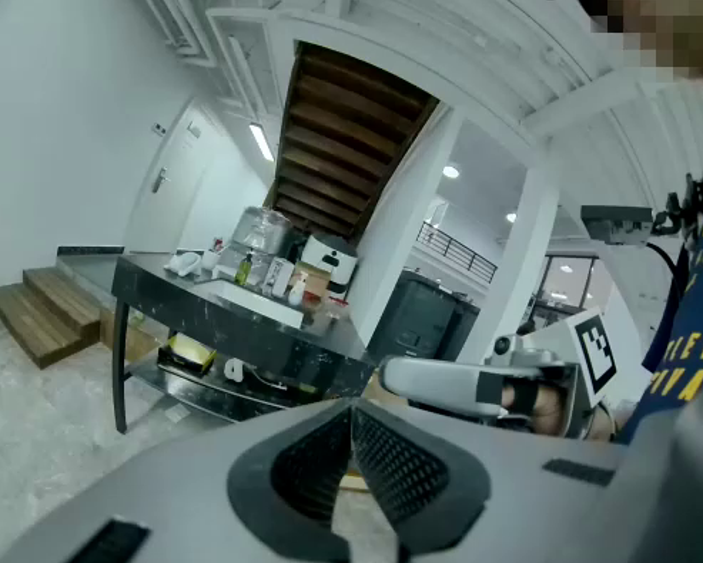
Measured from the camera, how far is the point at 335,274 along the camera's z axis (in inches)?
81.26

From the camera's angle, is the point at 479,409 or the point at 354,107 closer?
the point at 479,409

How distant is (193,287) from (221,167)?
3.74 m

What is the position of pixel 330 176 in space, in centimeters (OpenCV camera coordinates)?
(-25.0, -124.0, 239.5)

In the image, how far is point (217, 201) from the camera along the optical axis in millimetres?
3615

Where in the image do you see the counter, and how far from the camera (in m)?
(227, 310), 0.618 m

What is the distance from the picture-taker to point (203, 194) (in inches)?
121.87

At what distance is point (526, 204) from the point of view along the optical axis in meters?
1.45

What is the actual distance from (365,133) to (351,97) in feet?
1.23

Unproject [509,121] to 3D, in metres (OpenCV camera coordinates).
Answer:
(1.167, -1.214, 1.192)

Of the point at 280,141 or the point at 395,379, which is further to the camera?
the point at 280,141

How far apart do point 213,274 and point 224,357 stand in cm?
51.1

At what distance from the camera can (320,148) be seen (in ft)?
7.00

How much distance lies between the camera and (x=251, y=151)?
3.99 meters

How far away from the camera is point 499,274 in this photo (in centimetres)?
150.1

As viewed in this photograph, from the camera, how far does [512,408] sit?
0.10 meters

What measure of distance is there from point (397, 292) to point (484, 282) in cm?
601.8

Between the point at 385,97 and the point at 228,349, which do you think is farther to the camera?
the point at 385,97
